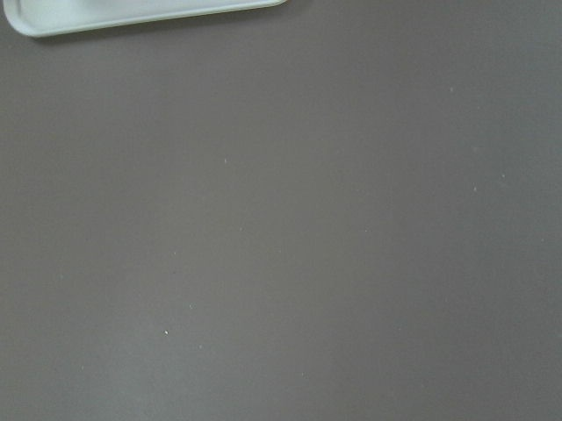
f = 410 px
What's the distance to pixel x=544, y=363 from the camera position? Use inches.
13.6

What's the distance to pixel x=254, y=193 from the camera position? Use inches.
15.0

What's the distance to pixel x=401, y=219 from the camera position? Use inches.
14.2

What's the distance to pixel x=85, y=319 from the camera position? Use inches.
16.4

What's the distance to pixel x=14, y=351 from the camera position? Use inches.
17.1

